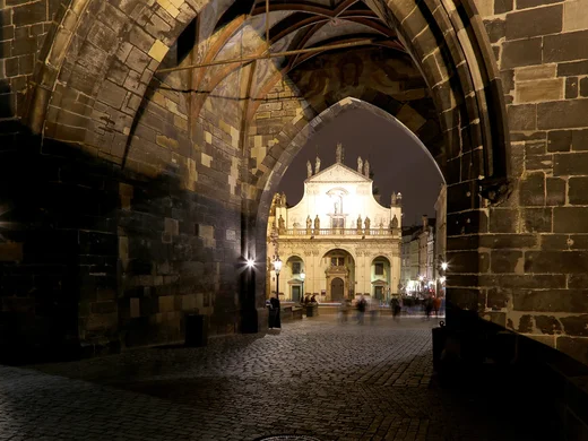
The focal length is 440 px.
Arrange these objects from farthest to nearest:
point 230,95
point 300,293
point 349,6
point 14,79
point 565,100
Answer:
point 300,293, point 230,95, point 349,6, point 14,79, point 565,100

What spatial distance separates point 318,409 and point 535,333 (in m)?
2.89

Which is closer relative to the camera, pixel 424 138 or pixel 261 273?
pixel 424 138

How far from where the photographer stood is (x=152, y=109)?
1002 centimetres

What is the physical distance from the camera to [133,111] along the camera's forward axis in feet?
29.6

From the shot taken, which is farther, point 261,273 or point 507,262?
point 261,273

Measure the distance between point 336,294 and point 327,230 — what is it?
23.3 ft

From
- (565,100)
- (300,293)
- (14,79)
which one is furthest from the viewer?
(300,293)

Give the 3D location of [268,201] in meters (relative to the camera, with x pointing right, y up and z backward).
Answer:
(-0.82, 0.61, -14.33)

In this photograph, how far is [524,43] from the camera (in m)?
5.64

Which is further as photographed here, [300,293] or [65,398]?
[300,293]

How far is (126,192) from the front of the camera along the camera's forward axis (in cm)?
924

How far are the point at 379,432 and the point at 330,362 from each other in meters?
3.84

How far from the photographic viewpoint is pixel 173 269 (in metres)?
10.7

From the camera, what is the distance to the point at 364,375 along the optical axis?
6.95 meters

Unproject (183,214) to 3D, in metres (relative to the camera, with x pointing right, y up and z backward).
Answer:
(-2.74, 0.15, -11.02)

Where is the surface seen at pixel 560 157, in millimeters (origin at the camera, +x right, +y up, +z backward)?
(3371, 794, -5420)

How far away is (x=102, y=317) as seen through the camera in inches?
327

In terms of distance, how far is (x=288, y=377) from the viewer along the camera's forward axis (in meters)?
6.81

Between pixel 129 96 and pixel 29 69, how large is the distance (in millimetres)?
1674

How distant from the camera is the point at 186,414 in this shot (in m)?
4.91

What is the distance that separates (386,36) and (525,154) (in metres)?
6.96

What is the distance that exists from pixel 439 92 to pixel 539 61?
1332mm
